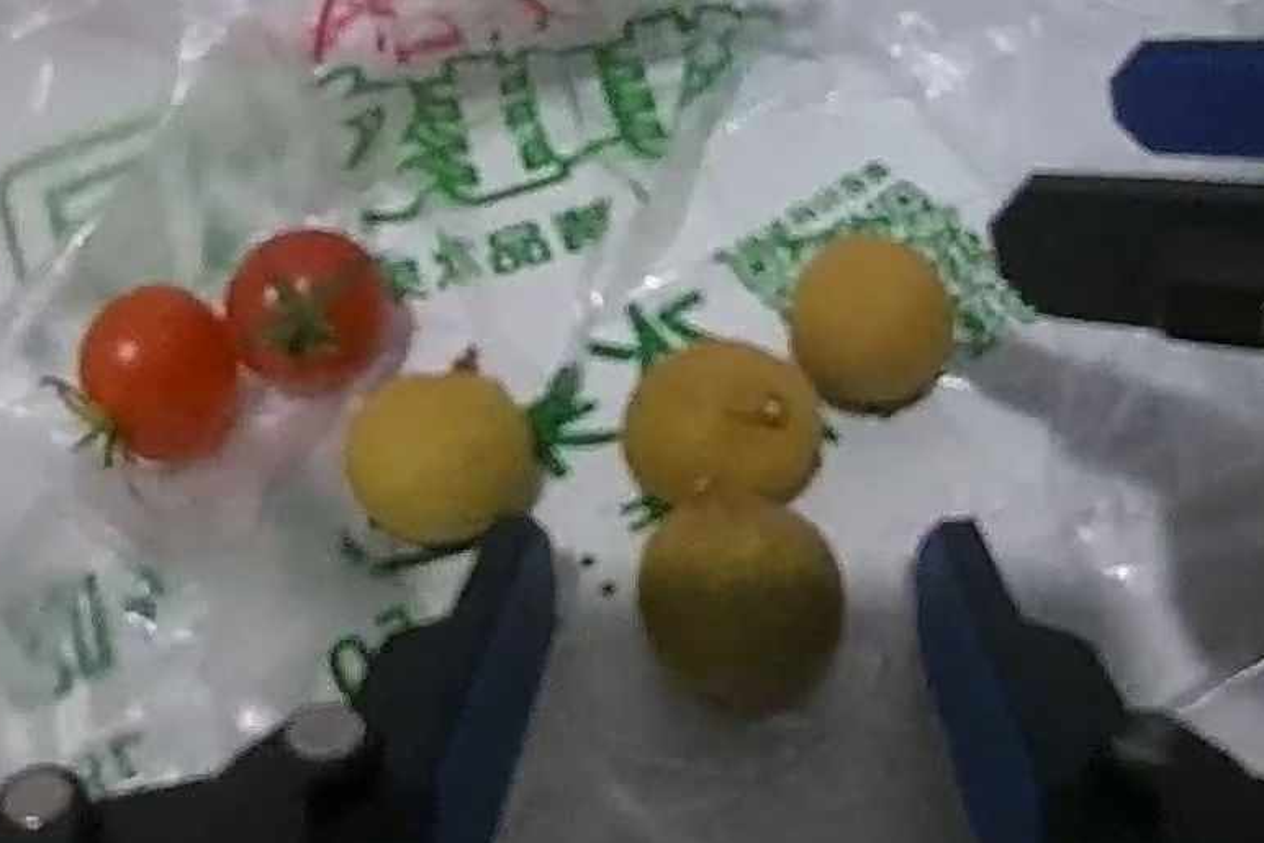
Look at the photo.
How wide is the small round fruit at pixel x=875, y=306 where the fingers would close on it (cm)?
2.4 cm

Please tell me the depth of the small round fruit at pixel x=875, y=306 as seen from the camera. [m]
0.142 m

